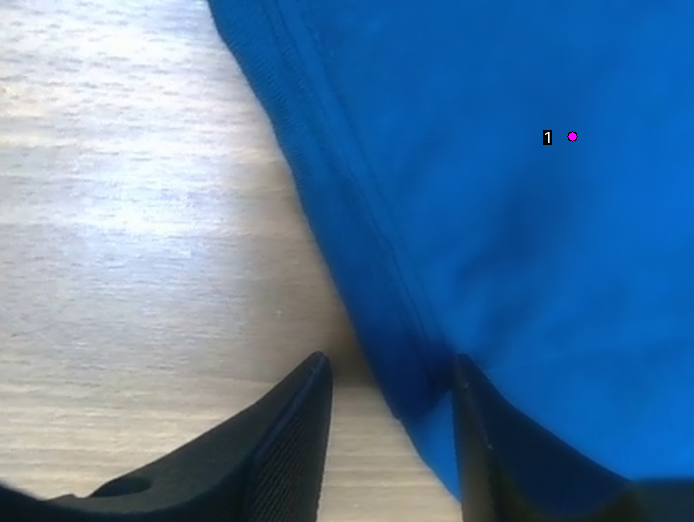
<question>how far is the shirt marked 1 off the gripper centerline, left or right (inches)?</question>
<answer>right by 1.6 inches</answer>
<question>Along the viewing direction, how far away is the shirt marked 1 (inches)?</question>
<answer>5.3 inches</answer>
